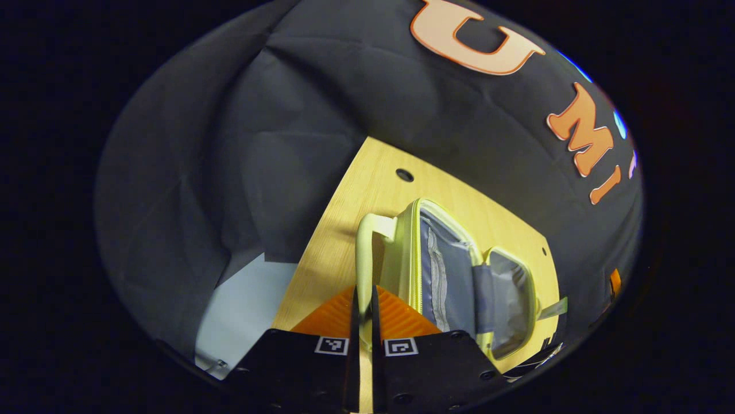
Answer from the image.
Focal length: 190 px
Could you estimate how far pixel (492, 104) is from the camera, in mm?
around 304 mm

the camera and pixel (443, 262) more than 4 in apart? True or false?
true

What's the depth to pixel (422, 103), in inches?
around 14.5 in

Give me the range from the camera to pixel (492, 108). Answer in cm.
around 31.4 cm

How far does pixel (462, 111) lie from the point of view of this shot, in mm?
around 351 mm

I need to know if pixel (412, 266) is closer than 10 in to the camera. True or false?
true

